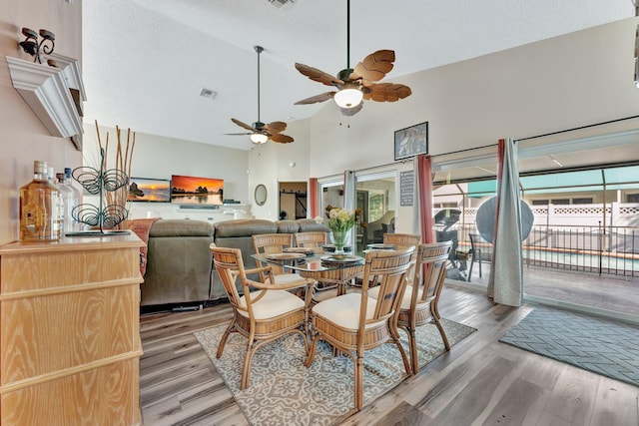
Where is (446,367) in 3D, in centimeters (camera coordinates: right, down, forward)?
(97, 117, 193)

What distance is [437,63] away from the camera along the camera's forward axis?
4.02 metres

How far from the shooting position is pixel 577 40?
9.64ft

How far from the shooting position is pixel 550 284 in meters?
3.83

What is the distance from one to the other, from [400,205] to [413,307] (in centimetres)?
319

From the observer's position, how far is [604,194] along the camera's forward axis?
372 cm

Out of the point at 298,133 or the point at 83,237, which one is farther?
the point at 298,133

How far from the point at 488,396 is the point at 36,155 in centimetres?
293

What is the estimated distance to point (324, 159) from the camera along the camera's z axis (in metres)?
6.55

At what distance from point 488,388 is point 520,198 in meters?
2.89

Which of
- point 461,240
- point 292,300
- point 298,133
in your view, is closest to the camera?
point 292,300

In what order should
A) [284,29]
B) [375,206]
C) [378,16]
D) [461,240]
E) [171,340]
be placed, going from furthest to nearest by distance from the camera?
1. [375,206]
2. [461,240]
3. [284,29]
4. [378,16]
5. [171,340]

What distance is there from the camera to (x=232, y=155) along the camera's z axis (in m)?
8.28

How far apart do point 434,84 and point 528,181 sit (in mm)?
2079

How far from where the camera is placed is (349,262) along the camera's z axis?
204 cm

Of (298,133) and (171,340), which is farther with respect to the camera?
(298,133)

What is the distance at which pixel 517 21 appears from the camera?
2.91 meters

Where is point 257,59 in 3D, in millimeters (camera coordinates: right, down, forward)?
(-1184, -2918, 4836)

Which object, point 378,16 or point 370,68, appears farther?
point 378,16

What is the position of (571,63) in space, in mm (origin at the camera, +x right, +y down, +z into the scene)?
(2947, -1751, 2979)

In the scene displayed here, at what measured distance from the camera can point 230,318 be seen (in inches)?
110

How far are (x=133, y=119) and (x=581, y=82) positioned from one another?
327 inches

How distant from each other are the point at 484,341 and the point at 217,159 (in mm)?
7935
